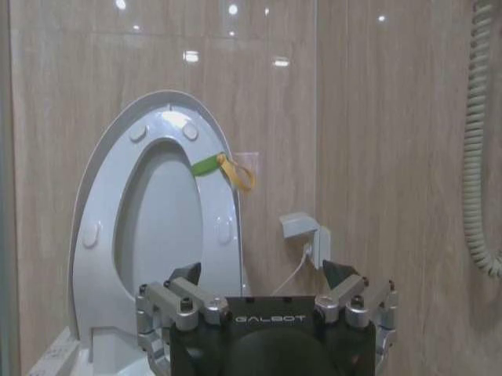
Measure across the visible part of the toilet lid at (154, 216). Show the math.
Real span ≈ 36.6 cm
Edge pixels: (74, 220), (238, 212)
Apparent span = √((238 - 74)² + (220 - 212)²) = 164 px
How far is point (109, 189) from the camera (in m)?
0.586
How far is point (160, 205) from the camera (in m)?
0.638
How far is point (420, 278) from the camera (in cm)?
43.8
